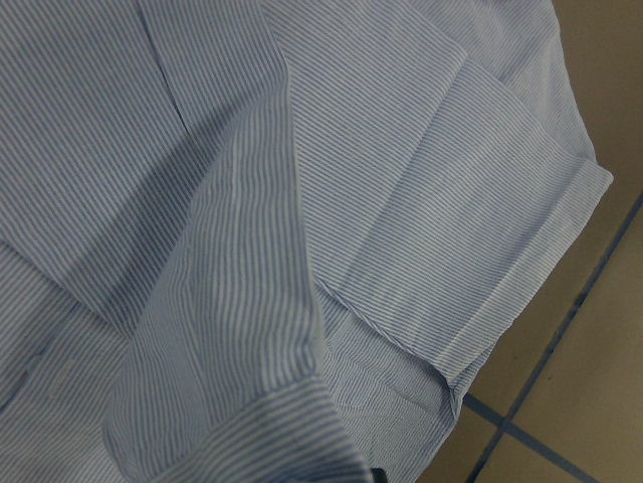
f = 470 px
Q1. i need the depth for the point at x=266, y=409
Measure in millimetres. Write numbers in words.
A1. One hundred sixty-one millimetres

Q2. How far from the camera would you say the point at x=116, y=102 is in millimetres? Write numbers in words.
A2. Two hundred twenty-two millimetres

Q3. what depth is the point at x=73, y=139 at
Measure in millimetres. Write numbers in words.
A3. Two hundred seventeen millimetres

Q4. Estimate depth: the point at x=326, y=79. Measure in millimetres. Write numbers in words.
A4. Two hundred sixty-nine millimetres

